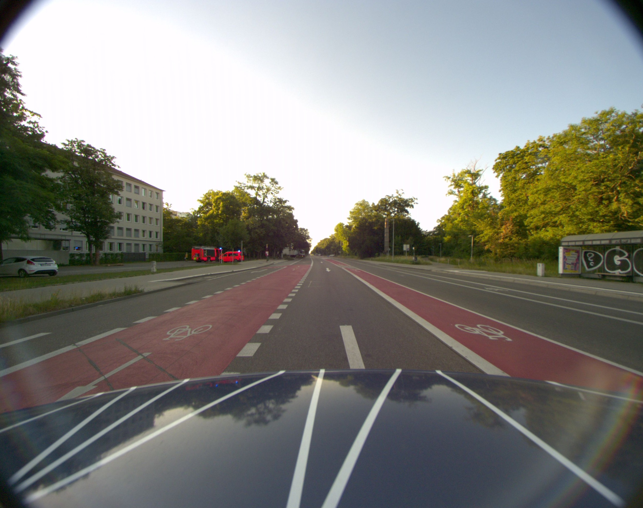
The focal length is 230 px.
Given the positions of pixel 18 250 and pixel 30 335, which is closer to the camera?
pixel 30 335

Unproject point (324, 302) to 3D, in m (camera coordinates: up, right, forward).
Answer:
(-1.58, 0.06, 7.78)

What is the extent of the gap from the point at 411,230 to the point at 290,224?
3309cm

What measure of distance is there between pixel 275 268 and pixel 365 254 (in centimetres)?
4370

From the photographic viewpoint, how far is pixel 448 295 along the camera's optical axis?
9.41m

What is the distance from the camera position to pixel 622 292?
32.9ft

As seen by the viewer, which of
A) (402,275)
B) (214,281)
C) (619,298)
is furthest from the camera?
(402,275)

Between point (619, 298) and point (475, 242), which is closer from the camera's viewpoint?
point (619, 298)

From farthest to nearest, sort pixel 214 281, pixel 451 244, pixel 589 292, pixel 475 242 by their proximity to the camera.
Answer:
1. pixel 451 244
2. pixel 475 242
3. pixel 214 281
4. pixel 589 292

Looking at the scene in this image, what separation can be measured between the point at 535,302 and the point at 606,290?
6060 mm

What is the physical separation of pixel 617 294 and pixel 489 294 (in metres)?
5.16

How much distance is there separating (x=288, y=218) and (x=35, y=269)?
43.8 metres

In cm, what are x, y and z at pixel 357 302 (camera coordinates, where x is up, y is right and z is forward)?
(-158, 119, 775)

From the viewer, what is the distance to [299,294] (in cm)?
951

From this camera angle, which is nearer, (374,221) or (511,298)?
(511,298)

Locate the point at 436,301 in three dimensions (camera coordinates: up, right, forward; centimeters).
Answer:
(-160, 403, 796)

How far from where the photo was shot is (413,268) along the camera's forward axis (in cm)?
2802

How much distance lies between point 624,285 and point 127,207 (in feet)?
227

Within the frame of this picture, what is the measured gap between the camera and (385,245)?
6429cm

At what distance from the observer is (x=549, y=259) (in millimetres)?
23232

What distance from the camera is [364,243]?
6445cm

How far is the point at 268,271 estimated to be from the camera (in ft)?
71.6

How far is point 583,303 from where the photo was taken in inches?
323
